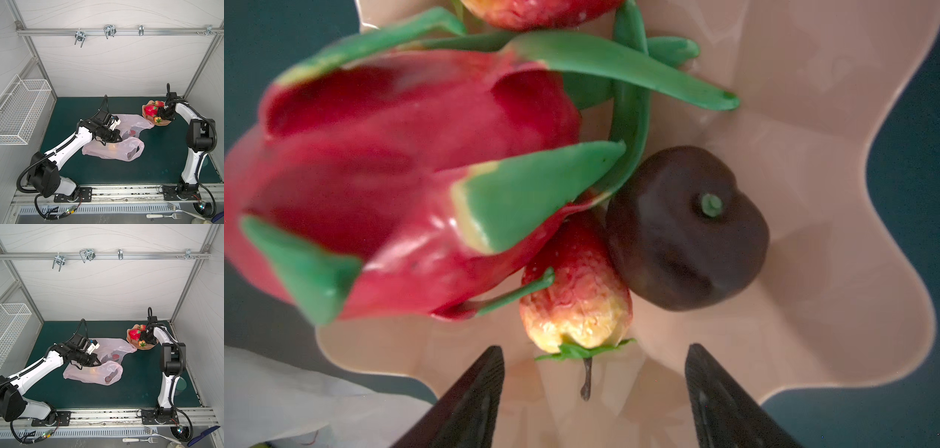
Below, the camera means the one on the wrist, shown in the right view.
Q1. Could you check which is nearer to the camera, the dragon fruit seen at x=398, y=174 or the dark round fruit seen at x=684, y=232?
A1. The dragon fruit.

Q2. How wide do my fingers need to spread to hold the dark round fruit seen at x=684, y=232? Roughly is fine.
A2. Approximately 5 centimetres.

